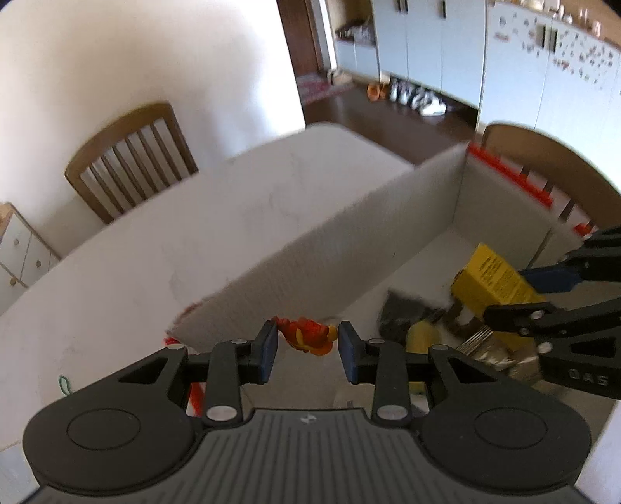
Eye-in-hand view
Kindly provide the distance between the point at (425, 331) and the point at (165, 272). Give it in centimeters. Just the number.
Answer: 29.6
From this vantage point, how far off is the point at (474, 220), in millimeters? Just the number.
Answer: 252
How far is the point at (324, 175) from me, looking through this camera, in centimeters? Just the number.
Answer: 38.4
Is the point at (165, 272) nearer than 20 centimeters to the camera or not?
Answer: No.
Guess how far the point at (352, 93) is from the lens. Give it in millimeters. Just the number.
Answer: 2250
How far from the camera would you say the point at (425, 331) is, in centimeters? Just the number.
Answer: 18.5
